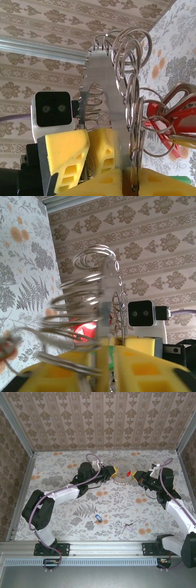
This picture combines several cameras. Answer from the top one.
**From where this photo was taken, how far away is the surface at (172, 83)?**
Roughly 49.5 cm from the viewpoint.

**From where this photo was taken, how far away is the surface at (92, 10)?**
Roughly 65.8 cm from the viewpoint.

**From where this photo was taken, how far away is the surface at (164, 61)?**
Roughly 54.8 cm from the viewpoint.

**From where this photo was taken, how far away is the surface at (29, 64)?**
Roughly 89.1 cm from the viewpoint.

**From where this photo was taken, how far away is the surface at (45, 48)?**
Roughly 89.3 cm from the viewpoint.

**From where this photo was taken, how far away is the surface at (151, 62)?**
Roughly 62.8 cm from the viewpoint.

